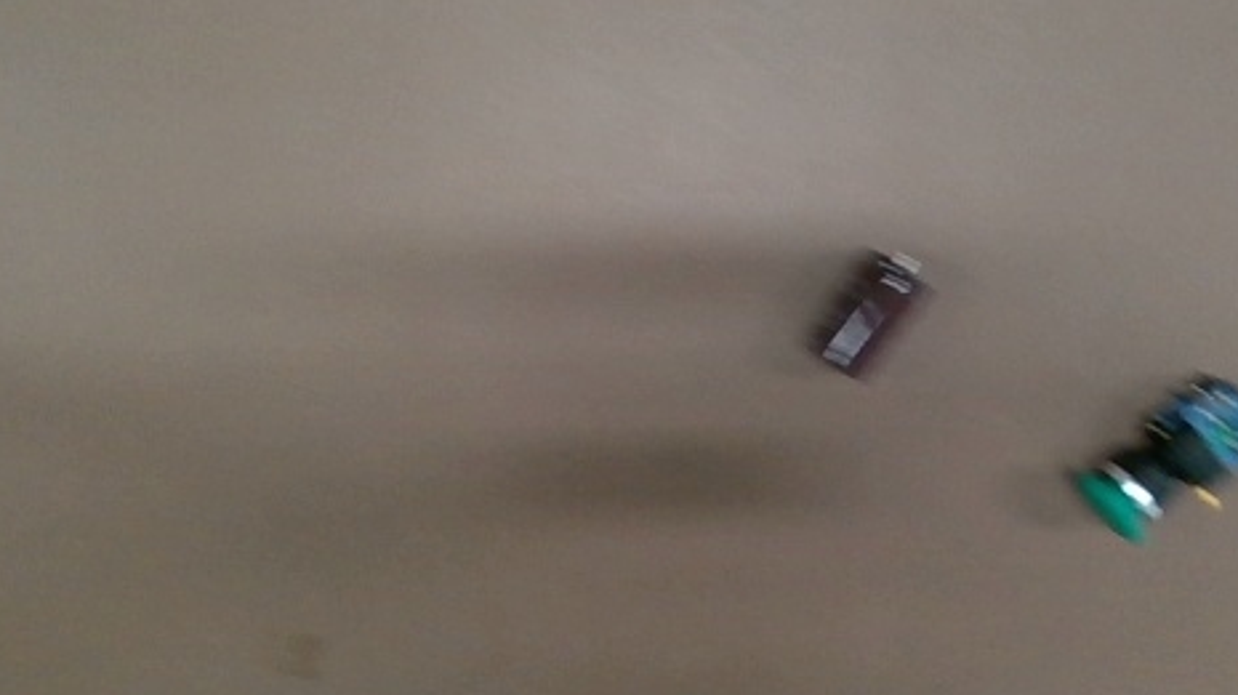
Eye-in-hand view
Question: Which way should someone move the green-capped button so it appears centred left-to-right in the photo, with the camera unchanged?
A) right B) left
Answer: B)

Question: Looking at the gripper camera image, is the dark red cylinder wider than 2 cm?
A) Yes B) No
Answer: A)

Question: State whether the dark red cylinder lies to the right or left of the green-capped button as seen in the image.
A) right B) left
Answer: B)

